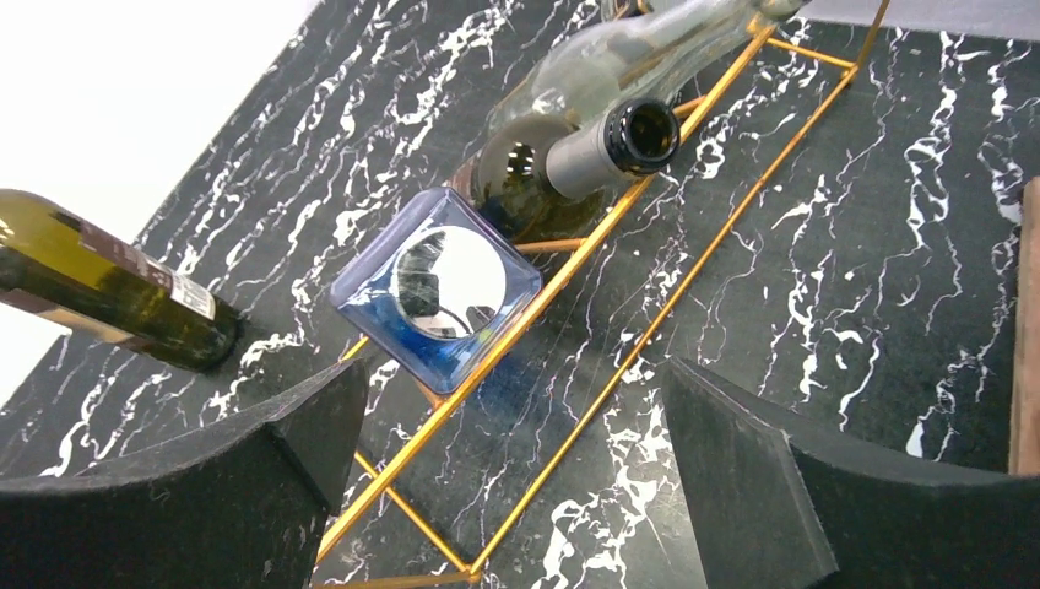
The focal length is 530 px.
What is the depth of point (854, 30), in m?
0.48
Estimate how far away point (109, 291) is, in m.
0.39
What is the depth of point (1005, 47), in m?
0.44
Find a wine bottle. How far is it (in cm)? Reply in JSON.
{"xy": [81, 281], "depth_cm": 37.1}
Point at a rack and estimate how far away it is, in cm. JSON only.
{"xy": [384, 479], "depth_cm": 18.8}
